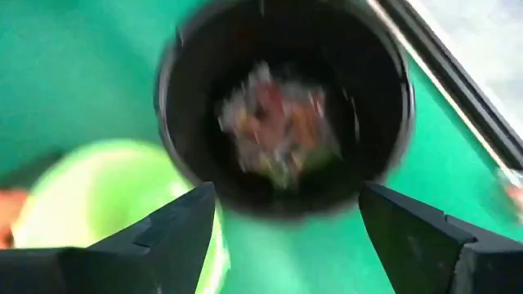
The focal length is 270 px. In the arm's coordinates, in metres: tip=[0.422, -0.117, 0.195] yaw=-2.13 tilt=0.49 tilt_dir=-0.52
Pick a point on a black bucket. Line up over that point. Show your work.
Black bucket: pixel (316, 36)
Going straight down, the gripper lands at: (279, 187)
Offset right in the image ≈ 0.033 m
Offset up in the image ≈ 0.135 m
Image right, in the arm's axes = (cos(yaw), sin(yaw)) = (cos(-2.13), sin(-2.13)) = (-0.531, -0.848)
Image up, in the arm's axes = (-sin(yaw), cos(yaw)) = (0.848, -0.531)
Move = offset right · image right + offset up · image up = 0.033 · (-0.531, -0.848) + 0.135 · (0.848, -0.531) = (0.097, -0.100) m
New position = tip + move = (0.422, -0.117) + (0.097, -0.100) = (0.519, -0.217) m
Distance to move = √(0.097² + (-0.100)²) = 0.139 m
Lined up to begin with (within 0.02 m)? 0.139 ≥ 0.02, so no
